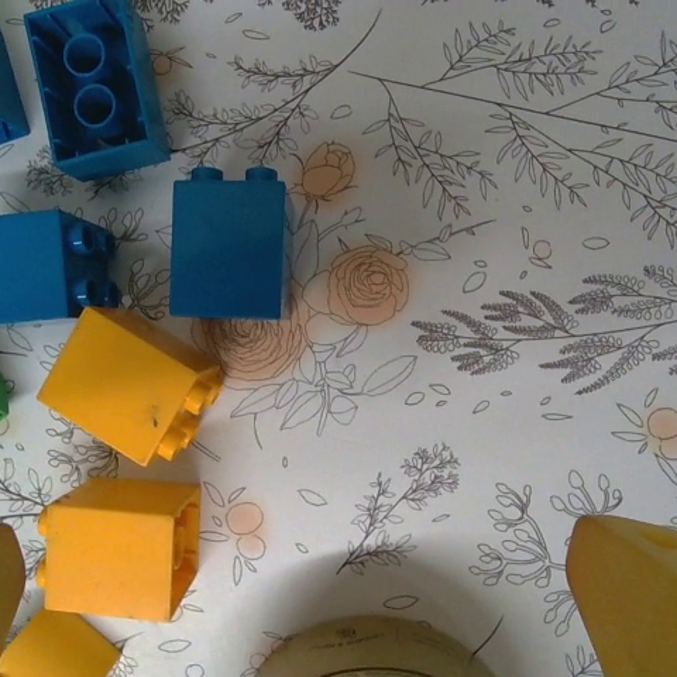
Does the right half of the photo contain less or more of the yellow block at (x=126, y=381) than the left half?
less
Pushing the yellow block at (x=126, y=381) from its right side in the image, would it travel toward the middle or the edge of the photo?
the edge
